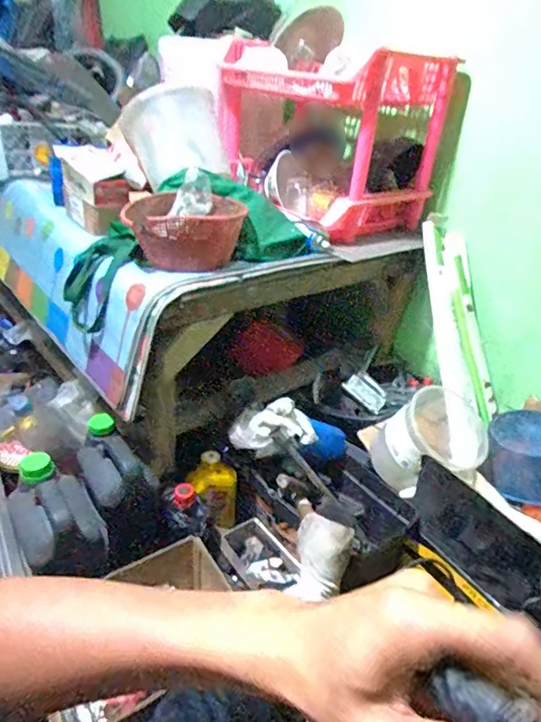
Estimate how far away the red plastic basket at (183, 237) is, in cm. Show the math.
Edges: (119, 217), (242, 226)
Actual size: about 22.0 cm
Size in the image = sqrt((242 - 119)^2 + (226 - 217)^2) = 123 px
Focal length: about 490 px
Distance from the camera = focal length * actual size / size in the image = 490 * 22.0 / 123 = 87.6 cm
